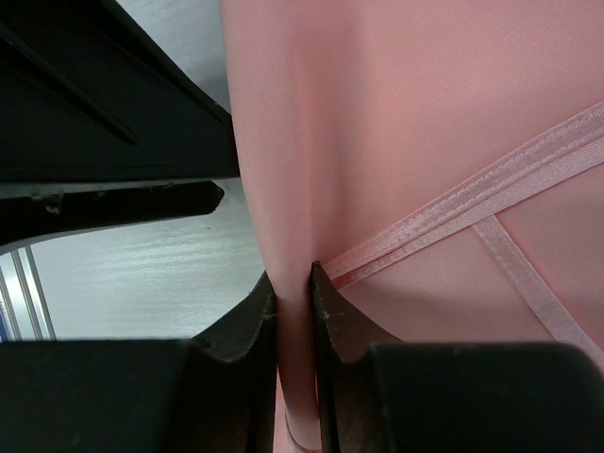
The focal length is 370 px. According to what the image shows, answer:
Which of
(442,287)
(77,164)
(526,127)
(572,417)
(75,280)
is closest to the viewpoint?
(572,417)

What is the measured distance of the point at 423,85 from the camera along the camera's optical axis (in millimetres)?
116

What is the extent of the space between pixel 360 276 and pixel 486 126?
66mm

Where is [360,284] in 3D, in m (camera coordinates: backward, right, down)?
(-0.140, 0.023, 0.022)

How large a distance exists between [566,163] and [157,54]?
0.12 m

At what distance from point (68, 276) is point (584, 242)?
0.872 ft

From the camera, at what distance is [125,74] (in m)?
0.09

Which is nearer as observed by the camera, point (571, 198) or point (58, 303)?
point (571, 198)

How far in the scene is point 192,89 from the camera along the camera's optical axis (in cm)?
10.2

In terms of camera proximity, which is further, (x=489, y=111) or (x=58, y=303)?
(x=58, y=303)

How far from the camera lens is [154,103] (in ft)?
0.32

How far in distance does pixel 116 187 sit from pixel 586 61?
0.422 feet

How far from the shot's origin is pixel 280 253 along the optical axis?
0.423 feet

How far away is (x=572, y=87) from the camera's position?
0.10m

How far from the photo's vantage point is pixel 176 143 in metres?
0.10

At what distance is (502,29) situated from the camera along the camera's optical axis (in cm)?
10.4

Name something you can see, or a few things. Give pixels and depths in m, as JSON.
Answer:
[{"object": "cloth", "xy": [293, 273], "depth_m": 0.128}, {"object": "stitched hem", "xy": [473, 204], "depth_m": 0.116}]

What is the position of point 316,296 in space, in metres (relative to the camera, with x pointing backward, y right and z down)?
(-0.121, 0.005, 0.023)
